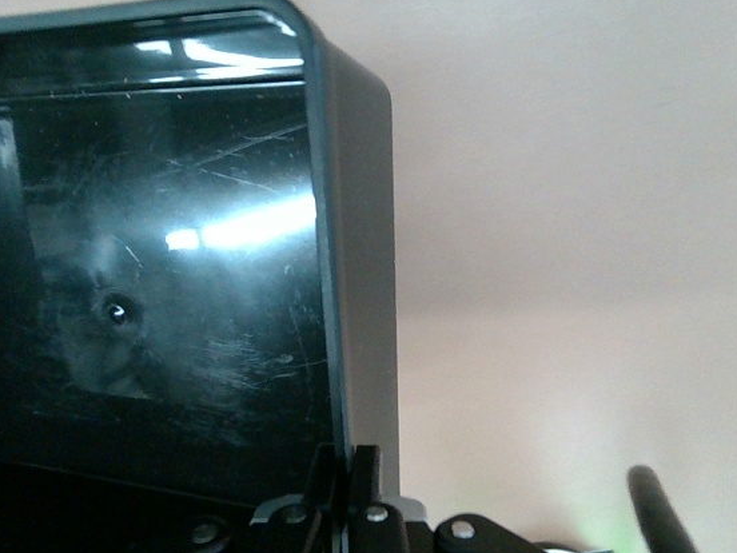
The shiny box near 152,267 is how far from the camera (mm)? Somewhere near 257 mm.
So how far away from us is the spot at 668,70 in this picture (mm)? Its depth is about 375 mm.
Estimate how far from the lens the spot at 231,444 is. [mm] The spot at 231,444 sits about 283 mm away.
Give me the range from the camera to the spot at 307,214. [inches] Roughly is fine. About 9 in from the camera.
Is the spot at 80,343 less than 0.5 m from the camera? Yes
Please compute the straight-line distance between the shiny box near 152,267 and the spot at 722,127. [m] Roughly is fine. Approximately 0.42 m.
